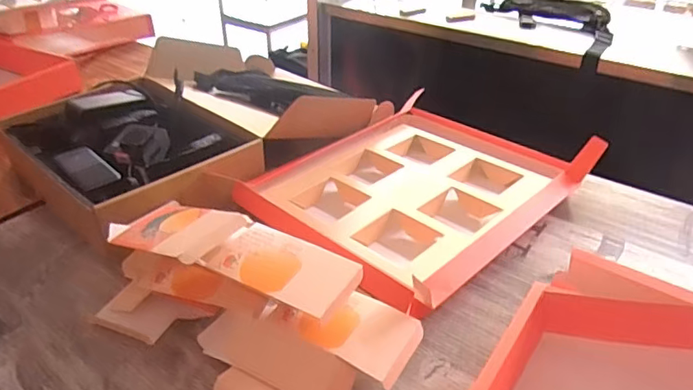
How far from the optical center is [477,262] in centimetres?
62.5

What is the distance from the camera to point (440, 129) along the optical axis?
92.7 cm

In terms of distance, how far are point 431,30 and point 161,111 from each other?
0.752m

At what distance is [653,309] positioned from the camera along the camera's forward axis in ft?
1.665

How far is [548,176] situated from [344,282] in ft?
1.378

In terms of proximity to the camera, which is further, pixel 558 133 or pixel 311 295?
pixel 558 133

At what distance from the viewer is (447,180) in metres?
0.776

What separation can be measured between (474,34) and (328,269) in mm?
959

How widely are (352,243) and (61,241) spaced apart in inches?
15.49

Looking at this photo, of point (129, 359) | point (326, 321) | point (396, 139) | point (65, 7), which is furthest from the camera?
point (65, 7)

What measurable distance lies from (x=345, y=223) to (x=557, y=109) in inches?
27.69

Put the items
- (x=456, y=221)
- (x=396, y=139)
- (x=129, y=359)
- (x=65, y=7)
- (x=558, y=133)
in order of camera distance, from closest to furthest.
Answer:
(x=129, y=359) → (x=456, y=221) → (x=396, y=139) → (x=558, y=133) → (x=65, y=7)

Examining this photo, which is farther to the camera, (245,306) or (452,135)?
(452,135)

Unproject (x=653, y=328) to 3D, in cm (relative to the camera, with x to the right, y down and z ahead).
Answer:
(30.3, 13.1, 51.0)

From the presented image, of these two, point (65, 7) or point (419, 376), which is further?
point (65, 7)

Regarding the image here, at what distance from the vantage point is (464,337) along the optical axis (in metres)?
0.560

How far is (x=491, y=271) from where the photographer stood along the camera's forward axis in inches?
25.21

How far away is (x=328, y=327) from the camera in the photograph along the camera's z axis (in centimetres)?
48.2

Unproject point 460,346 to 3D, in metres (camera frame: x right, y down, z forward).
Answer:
(0.121, 0.161, 0.551)

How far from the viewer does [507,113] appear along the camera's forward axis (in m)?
1.314

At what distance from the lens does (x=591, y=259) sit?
1.763 feet

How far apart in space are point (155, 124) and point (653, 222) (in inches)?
30.86

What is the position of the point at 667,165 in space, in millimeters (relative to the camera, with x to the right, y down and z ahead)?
(646, -59, 1041)
